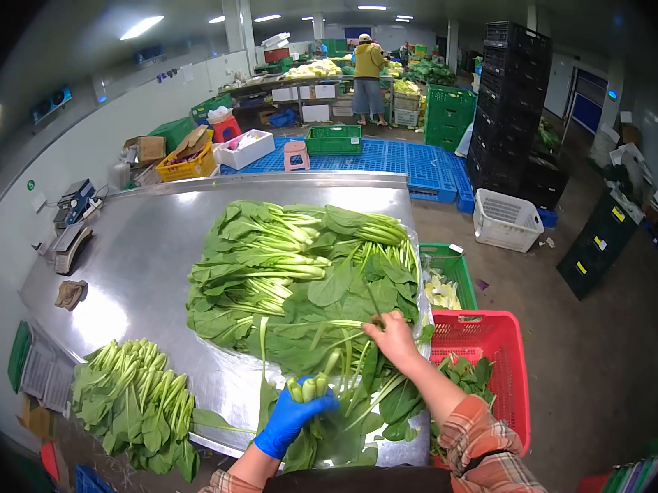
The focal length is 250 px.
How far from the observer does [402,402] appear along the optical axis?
1.586 ft

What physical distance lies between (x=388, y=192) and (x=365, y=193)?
9.9 centimetres

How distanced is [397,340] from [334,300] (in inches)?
6.90

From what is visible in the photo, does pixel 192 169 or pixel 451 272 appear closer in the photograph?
pixel 451 272

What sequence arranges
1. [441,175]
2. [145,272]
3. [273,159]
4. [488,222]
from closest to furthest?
[145,272], [488,222], [441,175], [273,159]

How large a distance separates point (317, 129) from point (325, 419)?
9.971 feet

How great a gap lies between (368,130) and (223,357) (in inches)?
153.06

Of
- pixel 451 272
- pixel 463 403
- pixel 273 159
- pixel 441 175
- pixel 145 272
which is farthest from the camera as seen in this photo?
pixel 273 159

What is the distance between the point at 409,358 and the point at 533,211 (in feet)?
6.98

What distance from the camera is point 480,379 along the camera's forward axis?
827mm

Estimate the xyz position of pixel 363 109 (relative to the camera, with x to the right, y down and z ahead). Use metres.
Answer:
(0.503, -2.104, 3.426)

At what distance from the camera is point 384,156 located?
2606mm

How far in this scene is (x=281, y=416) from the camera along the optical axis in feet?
0.98

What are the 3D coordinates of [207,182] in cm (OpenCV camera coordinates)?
(-66.1, -34.7, 123.4)

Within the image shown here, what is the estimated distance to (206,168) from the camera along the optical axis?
2.26 meters

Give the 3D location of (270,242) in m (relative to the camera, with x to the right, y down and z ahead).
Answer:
(-0.145, -0.010, 0.612)

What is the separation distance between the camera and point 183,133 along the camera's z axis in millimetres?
2336

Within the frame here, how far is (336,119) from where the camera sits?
4.07 m

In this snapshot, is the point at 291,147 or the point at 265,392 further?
the point at 291,147

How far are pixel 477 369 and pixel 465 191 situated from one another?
1758mm

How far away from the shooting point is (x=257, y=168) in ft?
8.71

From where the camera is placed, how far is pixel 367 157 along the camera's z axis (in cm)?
259.0
